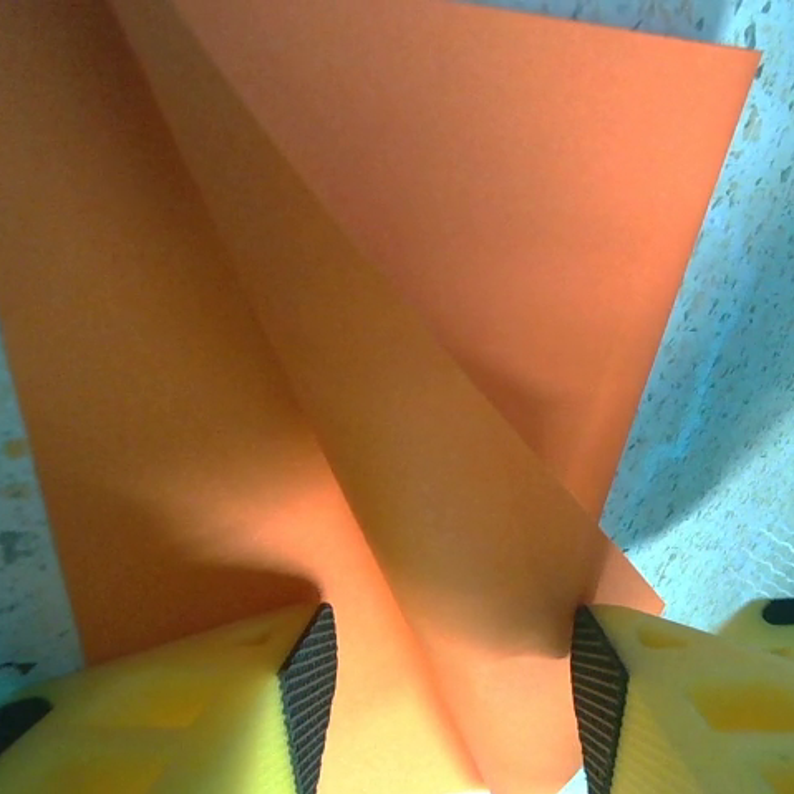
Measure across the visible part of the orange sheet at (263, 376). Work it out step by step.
Real span ≈ 3.9 cm
Endpoints: (55, 534), (385, 284)
Span in pixels = sqrt((385 - 55)^2 + (534 - 284)^2) = 414 px
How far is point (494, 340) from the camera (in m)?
0.091
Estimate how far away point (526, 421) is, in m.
0.106
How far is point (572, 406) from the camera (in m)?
0.114
